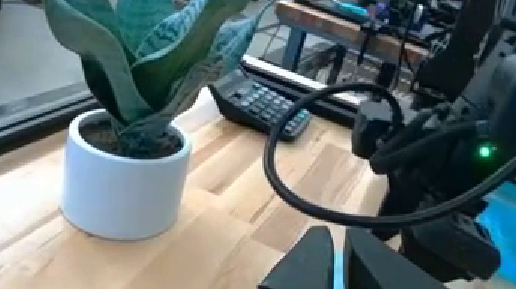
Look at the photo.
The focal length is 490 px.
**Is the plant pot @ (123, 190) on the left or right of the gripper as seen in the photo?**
The plant pot @ (123, 190) lies to the gripper's left.

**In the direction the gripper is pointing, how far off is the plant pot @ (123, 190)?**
For the fingertips to be even with the plant pot @ (123, 190), the arm must advance 9.8 in.

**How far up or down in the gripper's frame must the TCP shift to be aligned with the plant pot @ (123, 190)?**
In the tool frame, the vertical correction needed to align with the plant pot @ (123, 190) is 3.5 in down.

